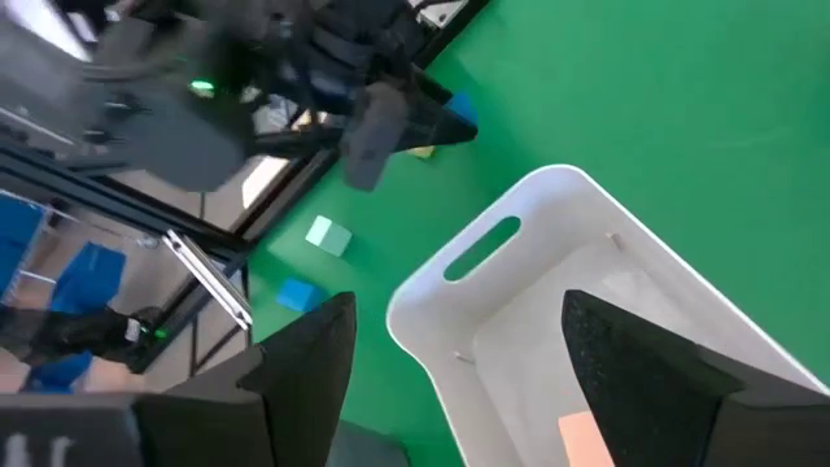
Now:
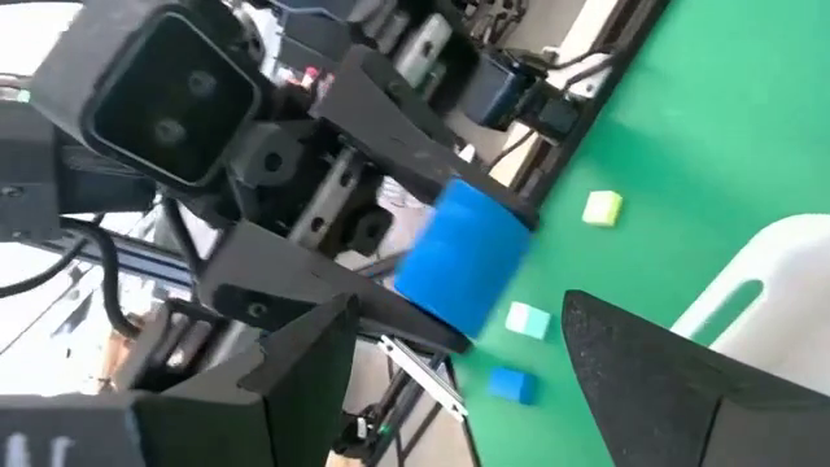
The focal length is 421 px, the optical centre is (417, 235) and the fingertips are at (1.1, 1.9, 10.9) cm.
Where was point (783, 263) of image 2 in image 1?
[539, 205]
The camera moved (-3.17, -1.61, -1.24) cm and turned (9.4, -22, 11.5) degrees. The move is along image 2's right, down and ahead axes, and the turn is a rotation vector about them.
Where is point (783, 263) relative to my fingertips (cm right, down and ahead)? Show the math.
In image 1: (539, 205)
Lens distortion: too large to triangulate
Depth ~ 19.8 cm
Right of the camera ~ 17.5 cm
Down from the camera ~ 1.3 cm
Offset = (right, down, depth) - fingertips = (17.5, 1.3, 19.8) - (1.1, 1.9, 10.9) = (16.4, -0.6, 8.9) cm
Between the fingers? no
